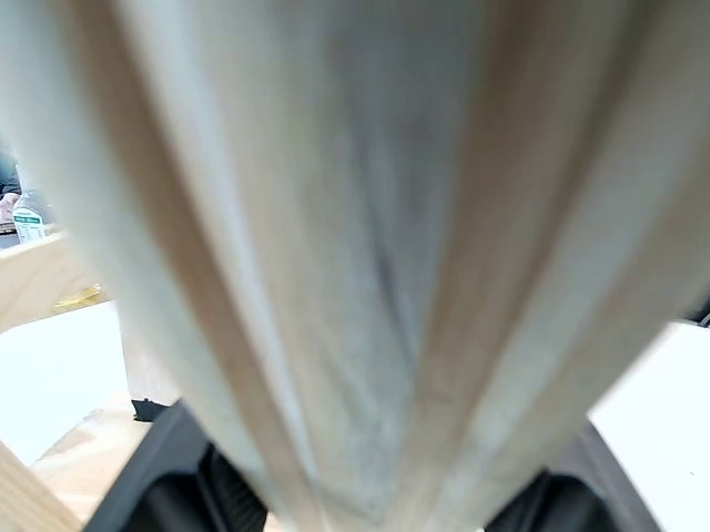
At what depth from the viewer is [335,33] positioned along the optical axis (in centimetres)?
3.2

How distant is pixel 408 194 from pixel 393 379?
0.085 feet

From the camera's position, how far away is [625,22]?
1.24 inches

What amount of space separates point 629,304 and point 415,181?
0.103ft

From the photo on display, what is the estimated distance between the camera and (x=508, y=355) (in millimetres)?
46

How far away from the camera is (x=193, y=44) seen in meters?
0.03

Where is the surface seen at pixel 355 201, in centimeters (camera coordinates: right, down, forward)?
(-0.1, -1.0, 3.8)

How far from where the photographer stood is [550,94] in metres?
0.04

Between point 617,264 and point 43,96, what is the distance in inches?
2.64

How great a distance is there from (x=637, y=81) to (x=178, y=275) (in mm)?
56

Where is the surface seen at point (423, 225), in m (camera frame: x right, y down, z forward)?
(0.007, -0.008, 0.039)

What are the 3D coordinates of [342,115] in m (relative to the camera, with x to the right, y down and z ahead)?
(-0.003, -0.019, 0.035)

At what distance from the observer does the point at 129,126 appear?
0.04 m

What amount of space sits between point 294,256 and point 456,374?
2.7cm

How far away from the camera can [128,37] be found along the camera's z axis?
0.111 feet

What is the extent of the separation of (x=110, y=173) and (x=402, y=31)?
0.04 meters

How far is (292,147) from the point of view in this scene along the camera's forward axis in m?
0.04

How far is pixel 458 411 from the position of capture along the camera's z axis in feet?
0.17
